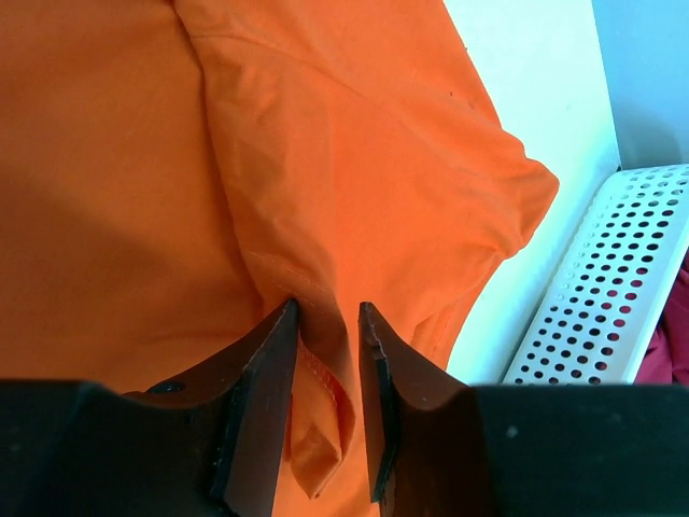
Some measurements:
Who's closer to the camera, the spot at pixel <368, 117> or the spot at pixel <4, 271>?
The spot at pixel <4, 271>.

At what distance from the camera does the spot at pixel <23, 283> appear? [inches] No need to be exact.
5 in.

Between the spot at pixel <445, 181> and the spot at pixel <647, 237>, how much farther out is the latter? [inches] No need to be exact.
4 in.

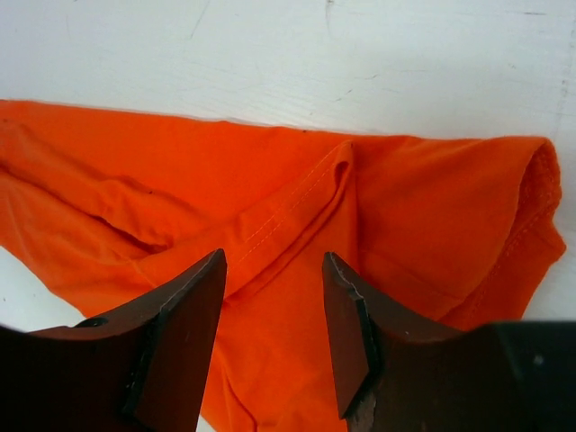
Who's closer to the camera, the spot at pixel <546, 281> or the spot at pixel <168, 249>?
The spot at pixel <546, 281>.

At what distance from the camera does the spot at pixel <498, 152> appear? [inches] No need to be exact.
6 in.

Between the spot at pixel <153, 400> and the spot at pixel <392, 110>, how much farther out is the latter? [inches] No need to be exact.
4 in.

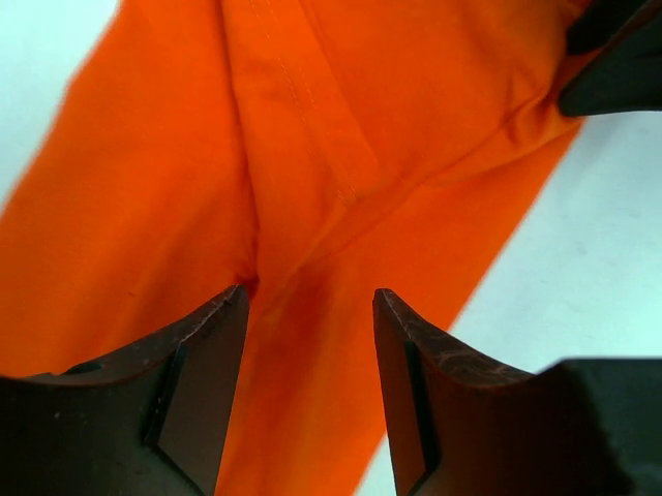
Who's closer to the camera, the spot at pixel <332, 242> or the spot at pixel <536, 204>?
The spot at pixel <332, 242>.

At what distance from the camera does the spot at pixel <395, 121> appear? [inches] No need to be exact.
7 in.

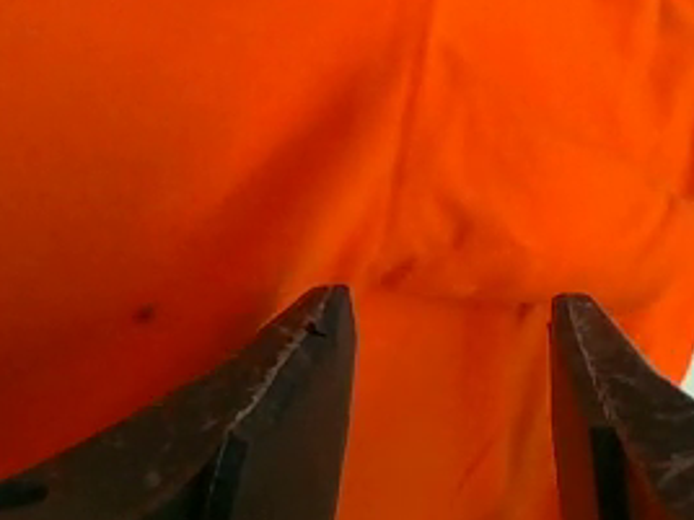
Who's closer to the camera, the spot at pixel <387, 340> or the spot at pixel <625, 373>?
The spot at pixel <625, 373>.

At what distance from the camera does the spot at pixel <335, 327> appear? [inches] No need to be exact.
5 in.

